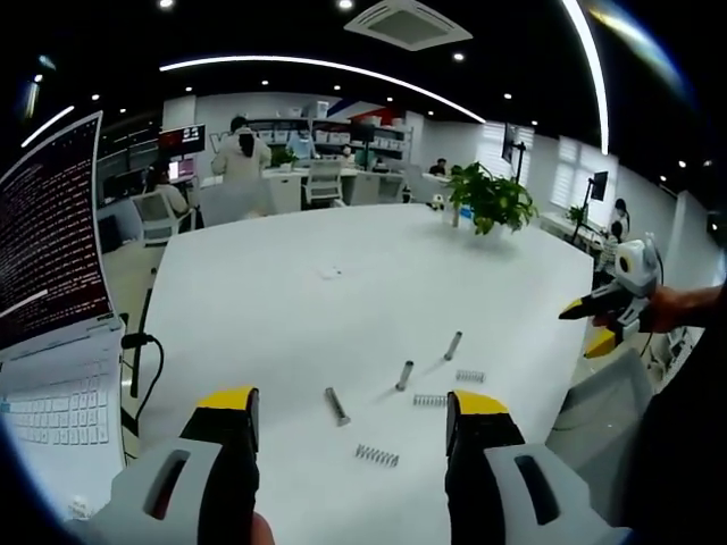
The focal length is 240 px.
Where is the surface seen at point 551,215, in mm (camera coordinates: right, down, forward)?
(3347, -1191, 3027)

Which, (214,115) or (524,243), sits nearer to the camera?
(524,243)

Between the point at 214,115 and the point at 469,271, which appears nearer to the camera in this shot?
the point at 469,271

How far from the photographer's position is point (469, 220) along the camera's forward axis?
128.1 cm

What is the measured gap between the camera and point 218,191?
1.024 meters

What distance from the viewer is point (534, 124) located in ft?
11.907

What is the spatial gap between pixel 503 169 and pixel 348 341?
626.2 cm

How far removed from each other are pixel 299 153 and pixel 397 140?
11.331 ft

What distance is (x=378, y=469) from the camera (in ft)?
0.731

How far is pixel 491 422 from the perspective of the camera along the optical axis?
6.8 cm

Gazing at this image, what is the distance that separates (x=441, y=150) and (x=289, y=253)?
23.434ft

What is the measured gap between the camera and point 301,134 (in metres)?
4.799

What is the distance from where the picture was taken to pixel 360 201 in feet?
10.706

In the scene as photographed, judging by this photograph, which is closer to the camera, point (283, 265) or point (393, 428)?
point (393, 428)

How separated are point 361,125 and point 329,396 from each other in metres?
4.591

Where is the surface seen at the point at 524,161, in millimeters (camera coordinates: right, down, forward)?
(4087, -3003, 4285)

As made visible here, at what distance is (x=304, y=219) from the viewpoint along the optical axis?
3.288ft
